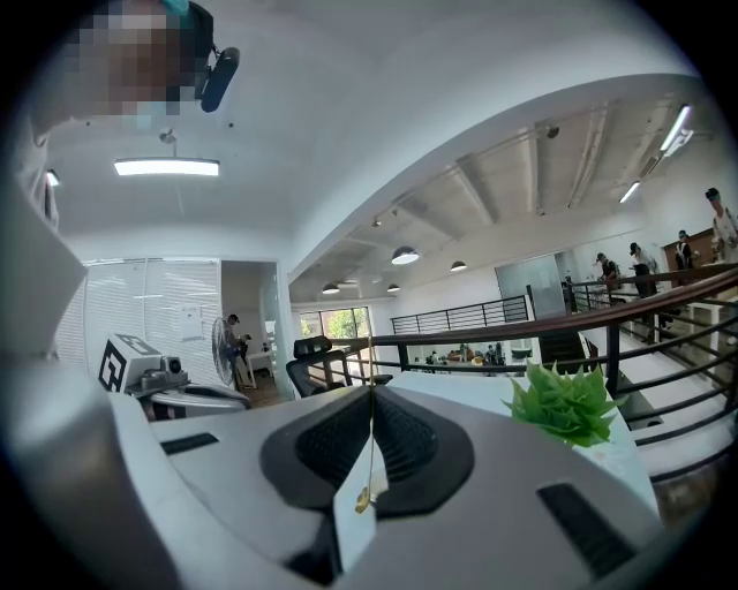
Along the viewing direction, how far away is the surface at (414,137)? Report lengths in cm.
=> About 105.3 cm.
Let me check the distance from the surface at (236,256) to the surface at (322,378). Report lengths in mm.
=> About 2392 mm.
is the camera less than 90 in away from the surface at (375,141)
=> Yes.
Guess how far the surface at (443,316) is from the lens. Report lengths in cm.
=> About 672.4 cm.
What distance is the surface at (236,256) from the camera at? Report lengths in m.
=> About 2.349 m.
